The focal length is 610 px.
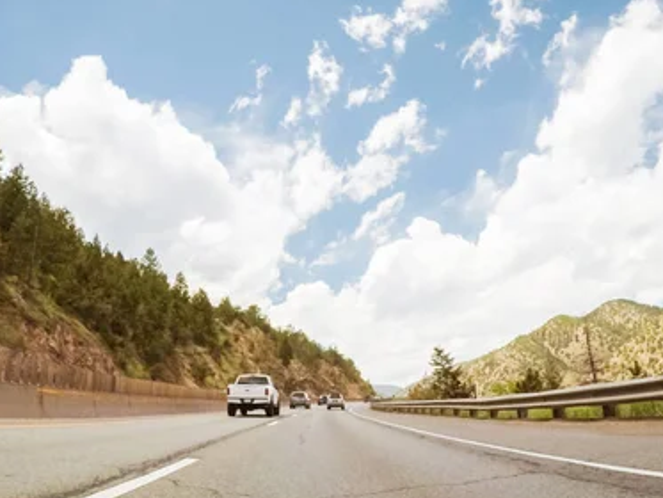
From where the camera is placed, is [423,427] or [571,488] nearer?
[571,488]

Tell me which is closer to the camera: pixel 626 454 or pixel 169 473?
pixel 169 473

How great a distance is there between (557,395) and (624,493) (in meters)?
12.0

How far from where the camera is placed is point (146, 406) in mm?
29594

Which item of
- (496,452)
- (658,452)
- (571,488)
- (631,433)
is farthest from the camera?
(631,433)

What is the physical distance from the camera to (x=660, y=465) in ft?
20.0

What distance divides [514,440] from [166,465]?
21.8 ft

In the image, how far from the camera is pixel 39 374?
62.3 feet

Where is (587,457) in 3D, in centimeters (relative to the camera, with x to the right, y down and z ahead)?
(283, 234, 727)

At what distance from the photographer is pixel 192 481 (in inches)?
212

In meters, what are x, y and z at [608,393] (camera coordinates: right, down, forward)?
(5.54, 2.93, 13.17)

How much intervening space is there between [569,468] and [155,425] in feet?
40.3

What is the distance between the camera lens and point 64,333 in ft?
182

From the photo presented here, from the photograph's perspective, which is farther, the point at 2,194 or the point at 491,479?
the point at 2,194

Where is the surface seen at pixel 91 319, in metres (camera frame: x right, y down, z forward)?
(-29.26, 8.56, 71.05)

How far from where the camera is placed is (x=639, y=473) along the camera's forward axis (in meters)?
5.57

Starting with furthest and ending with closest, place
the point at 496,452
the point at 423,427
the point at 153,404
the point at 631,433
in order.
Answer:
1. the point at 153,404
2. the point at 423,427
3. the point at 631,433
4. the point at 496,452

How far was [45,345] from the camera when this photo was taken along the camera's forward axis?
165ft

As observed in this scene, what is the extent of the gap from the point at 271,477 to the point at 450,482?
5.49 feet

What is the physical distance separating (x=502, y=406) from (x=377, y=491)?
52.4ft

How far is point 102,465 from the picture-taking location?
604cm

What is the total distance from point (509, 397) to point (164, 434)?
11237mm

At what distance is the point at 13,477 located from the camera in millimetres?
4629
